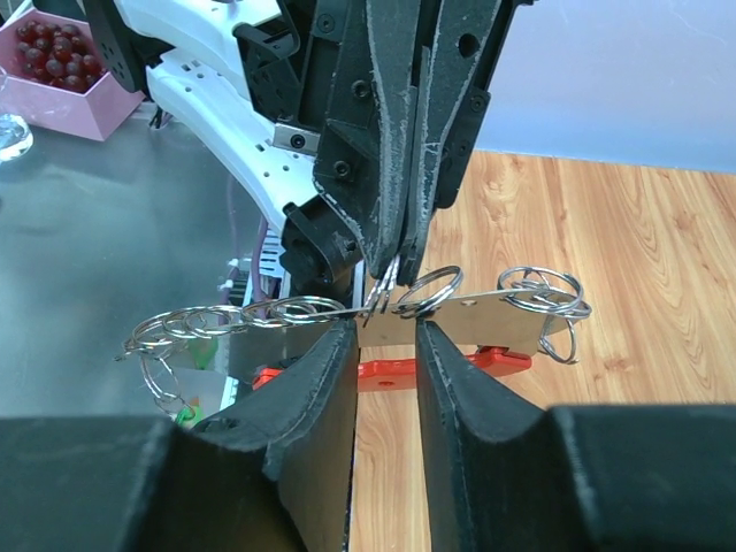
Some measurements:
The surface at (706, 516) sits 29 millimetres from the camera.
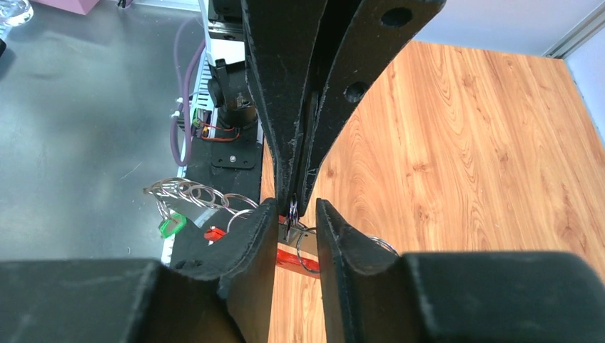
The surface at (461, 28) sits 720 millimetres from the camera.
